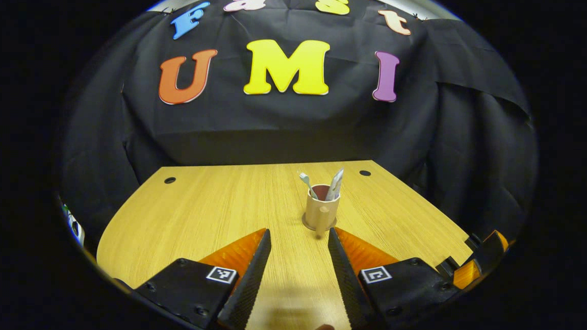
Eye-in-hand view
Measured from the camera, is pixel (199, 118) farther than pixel (374, 195)? Return a boolean. true
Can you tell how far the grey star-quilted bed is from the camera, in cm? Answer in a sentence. No grey star-quilted bed in view, so I can't say.
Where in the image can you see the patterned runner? No patterned runner in view, so I can't say.
